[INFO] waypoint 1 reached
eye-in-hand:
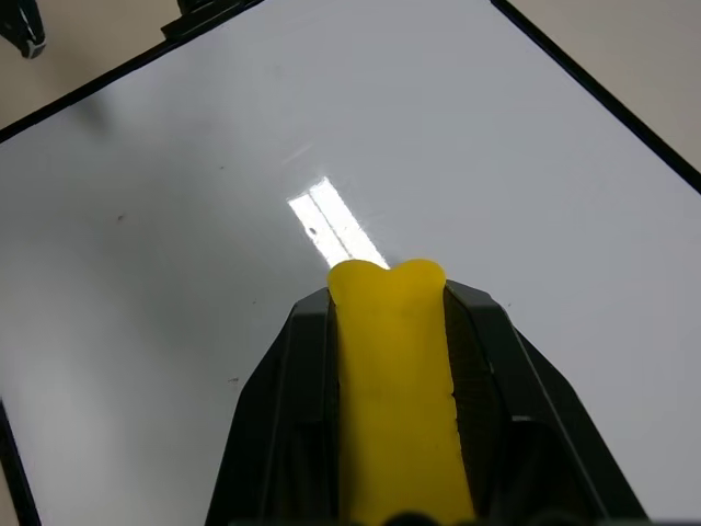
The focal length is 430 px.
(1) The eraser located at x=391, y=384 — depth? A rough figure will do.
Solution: ~8 cm.
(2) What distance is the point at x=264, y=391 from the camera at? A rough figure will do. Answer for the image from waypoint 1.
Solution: ~7 cm.
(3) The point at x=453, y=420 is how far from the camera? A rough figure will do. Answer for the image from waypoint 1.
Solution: ~8 cm.
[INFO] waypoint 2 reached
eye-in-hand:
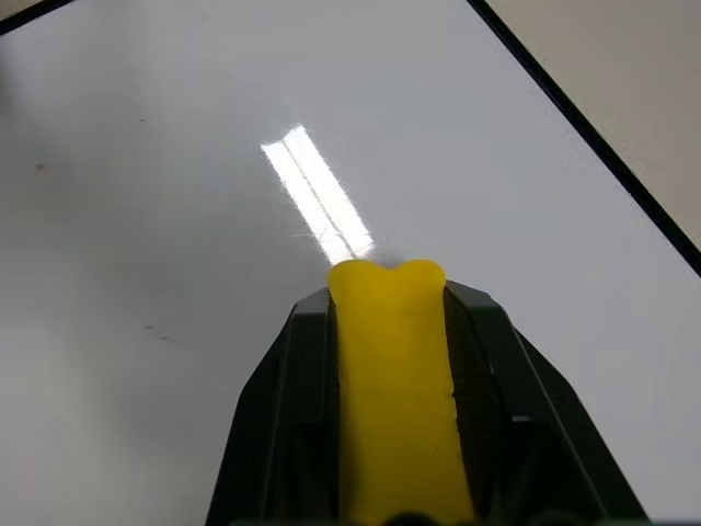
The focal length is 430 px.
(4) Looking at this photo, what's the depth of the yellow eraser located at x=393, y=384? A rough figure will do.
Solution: ~8 cm.
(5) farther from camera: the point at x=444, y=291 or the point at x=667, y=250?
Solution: The point at x=667, y=250.
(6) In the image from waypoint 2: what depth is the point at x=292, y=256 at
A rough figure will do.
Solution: ~12 cm.
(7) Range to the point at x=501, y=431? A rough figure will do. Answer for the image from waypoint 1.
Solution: ~6 cm.
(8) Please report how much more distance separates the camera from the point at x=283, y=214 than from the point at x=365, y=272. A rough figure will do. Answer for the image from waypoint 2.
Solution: ~3 cm.
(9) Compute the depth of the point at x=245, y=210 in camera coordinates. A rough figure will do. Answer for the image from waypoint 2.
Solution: ~12 cm.
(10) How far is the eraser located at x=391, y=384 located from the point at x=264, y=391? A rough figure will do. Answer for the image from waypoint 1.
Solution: ~3 cm.
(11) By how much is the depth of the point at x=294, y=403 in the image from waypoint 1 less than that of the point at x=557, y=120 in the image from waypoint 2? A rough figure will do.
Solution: 6 cm.
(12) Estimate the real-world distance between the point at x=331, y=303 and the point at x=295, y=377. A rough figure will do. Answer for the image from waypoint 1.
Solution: ~3 cm.
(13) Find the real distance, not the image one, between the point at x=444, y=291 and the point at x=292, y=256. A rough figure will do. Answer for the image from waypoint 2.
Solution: ~5 cm.
